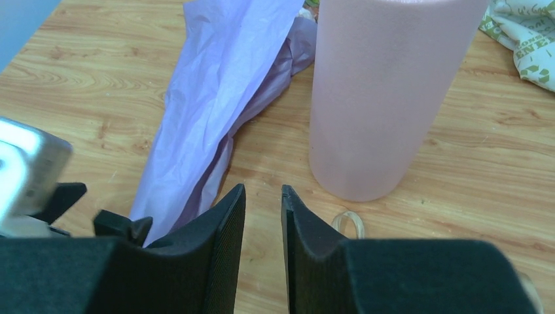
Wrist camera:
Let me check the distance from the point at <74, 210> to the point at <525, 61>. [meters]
0.681 meters
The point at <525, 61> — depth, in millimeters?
385 millimeters
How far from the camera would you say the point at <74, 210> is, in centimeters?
41.9 centimeters
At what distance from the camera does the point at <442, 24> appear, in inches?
5.2 inches
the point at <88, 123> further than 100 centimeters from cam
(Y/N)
N
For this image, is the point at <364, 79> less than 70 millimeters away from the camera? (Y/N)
N
